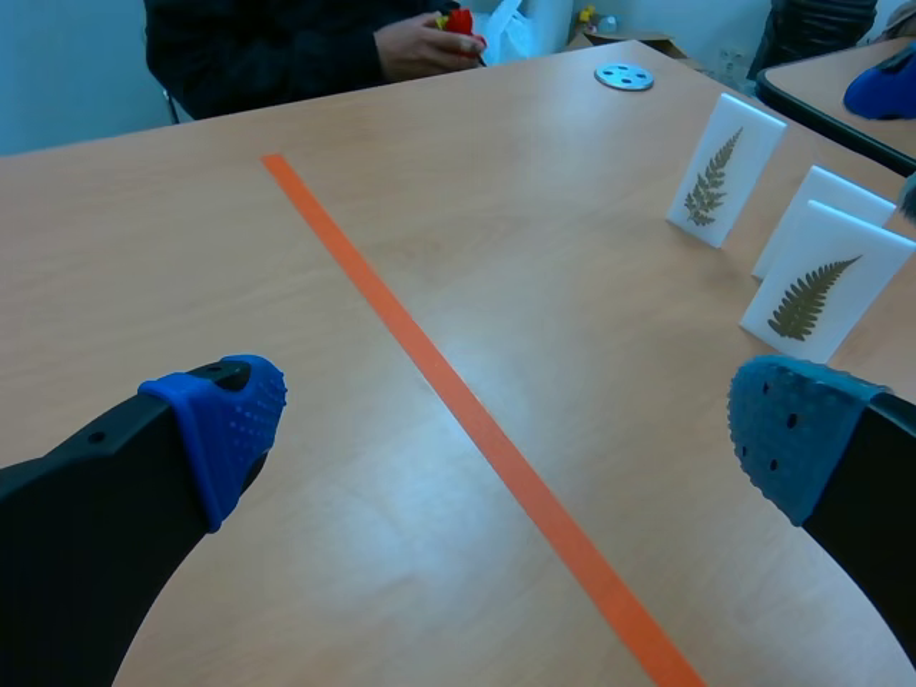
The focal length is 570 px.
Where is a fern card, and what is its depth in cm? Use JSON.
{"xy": [739, 142], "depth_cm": 43.5}
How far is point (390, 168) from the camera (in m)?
0.527
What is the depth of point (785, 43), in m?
1.894
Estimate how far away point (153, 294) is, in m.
0.396
